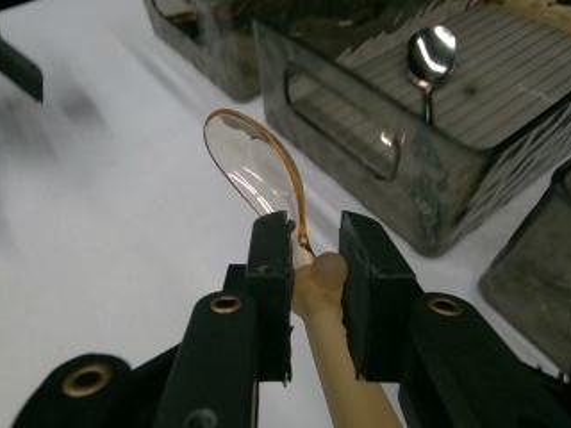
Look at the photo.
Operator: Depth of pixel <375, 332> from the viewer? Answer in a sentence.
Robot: From the viewpoint of this photo, pixel <375, 332> is 7.4 cm away.
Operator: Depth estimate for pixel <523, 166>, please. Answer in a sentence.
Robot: Measured from the camera, pixel <523, 166> is 17.8 cm away.
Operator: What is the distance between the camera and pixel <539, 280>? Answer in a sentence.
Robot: The distance from the camera to pixel <539, 280> is 14.9 cm.
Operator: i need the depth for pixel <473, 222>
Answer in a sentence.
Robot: The photo places pixel <473, 222> at a depth of 19.6 cm.
